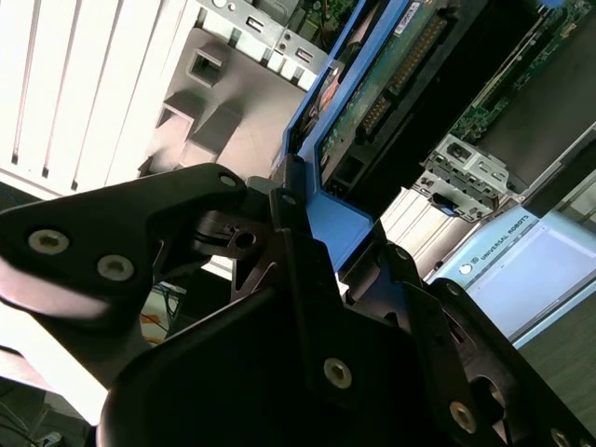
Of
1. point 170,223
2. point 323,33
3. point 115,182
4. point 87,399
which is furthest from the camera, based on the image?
point 115,182

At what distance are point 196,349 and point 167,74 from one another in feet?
1.41

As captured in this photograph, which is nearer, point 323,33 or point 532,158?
point 532,158

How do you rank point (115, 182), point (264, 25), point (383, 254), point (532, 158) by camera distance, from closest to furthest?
point (383, 254) → point (264, 25) → point (532, 158) → point (115, 182)

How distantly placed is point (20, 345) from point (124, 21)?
42.8cm

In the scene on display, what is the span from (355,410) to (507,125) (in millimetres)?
421

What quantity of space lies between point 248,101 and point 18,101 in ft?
0.94

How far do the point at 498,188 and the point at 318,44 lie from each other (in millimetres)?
225

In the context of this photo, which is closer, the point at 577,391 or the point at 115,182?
the point at 115,182

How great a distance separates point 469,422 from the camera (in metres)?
0.07

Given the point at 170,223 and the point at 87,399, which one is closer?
the point at 87,399

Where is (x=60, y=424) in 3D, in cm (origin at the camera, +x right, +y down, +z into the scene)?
(-134.0, 115.0, 206.7)

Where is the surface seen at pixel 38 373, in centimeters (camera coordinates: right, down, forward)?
(-5.6, 3.3, 7.8)

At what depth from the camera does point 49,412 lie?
6.572 ft

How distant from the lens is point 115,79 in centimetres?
43.1

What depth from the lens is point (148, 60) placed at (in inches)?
16.44

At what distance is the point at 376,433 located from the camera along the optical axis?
6.6 centimetres

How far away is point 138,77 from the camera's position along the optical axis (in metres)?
0.43

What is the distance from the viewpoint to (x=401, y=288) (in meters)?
0.10

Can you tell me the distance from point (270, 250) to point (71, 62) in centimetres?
45.4

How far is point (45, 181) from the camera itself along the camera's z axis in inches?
19.89

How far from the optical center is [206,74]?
1.283 feet

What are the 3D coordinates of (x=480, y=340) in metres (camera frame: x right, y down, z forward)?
(0.053, 0.035, 0.106)
